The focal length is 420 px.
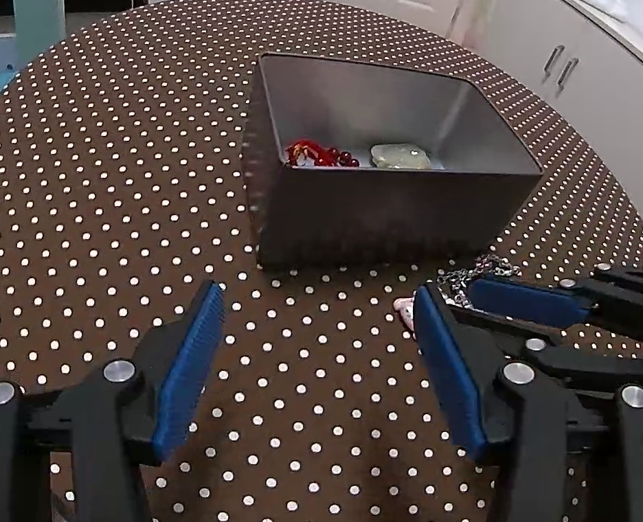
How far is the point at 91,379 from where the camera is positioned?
74 millimetres

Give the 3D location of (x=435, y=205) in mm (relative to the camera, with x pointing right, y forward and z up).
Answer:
(54, 193, 25)

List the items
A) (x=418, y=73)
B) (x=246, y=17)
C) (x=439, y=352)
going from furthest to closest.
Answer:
(x=246, y=17) → (x=418, y=73) → (x=439, y=352)

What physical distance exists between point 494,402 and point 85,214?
7.95 inches

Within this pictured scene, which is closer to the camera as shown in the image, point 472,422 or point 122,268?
point 472,422

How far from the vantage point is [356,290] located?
212 millimetres

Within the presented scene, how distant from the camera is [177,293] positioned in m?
0.186

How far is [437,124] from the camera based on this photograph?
27.3 cm

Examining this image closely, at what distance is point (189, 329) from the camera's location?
96mm

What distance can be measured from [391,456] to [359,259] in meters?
0.101

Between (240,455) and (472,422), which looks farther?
(240,455)

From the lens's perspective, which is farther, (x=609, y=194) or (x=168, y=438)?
(x=609, y=194)

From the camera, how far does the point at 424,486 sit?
15.8 centimetres

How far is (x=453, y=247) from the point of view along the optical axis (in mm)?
232

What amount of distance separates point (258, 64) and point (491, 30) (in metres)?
1.346

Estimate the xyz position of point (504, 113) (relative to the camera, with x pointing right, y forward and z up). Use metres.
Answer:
(0.187, 0.379, 0.143)

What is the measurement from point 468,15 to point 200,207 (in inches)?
99.31

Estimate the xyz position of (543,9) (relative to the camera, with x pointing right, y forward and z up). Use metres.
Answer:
(0.673, 0.961, 0.713)

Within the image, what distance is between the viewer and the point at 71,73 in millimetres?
257

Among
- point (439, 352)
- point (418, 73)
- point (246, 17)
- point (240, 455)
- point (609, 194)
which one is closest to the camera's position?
point (439, 352)

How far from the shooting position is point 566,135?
39.1 cm

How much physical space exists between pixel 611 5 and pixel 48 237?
1584 mm
